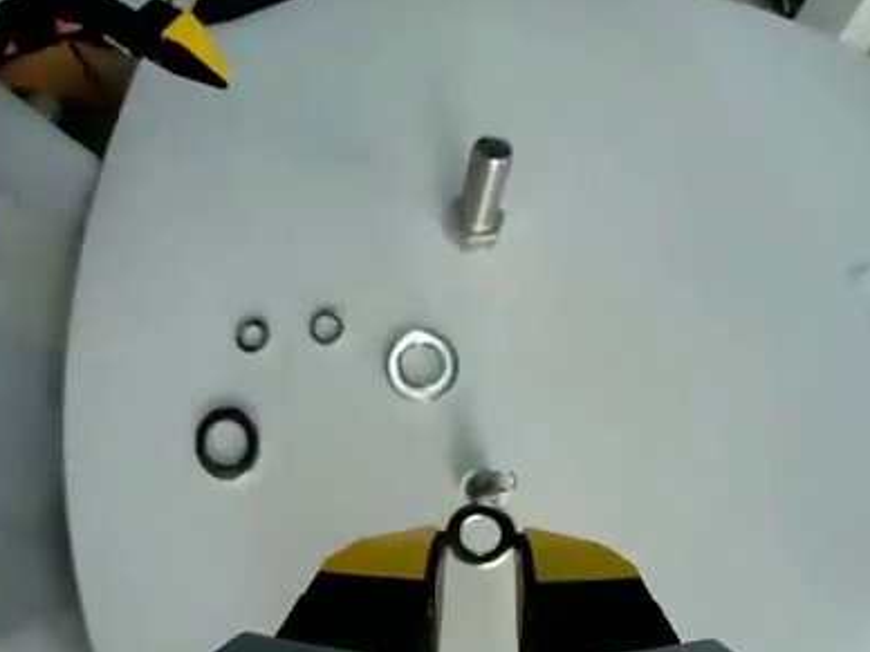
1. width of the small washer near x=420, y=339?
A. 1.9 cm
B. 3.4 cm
B
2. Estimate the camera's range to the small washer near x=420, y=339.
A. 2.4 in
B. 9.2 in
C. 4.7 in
B
